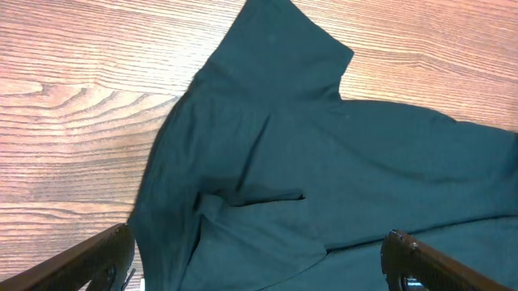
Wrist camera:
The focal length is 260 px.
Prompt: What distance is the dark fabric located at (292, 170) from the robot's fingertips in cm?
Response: 25.2cm away.

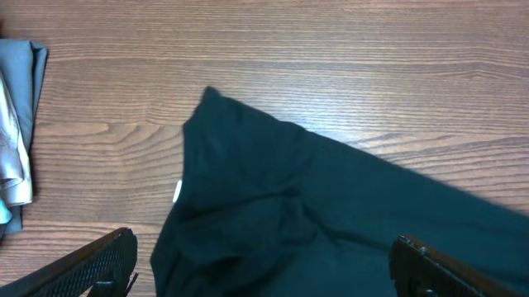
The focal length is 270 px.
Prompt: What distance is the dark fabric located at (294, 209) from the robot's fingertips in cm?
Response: 23.9cm away.

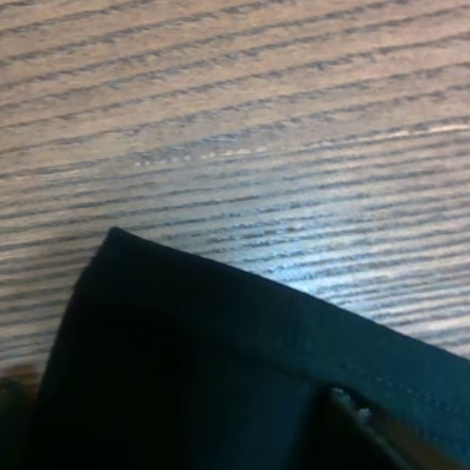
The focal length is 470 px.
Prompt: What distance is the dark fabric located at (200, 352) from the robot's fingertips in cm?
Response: 1.2cm away.

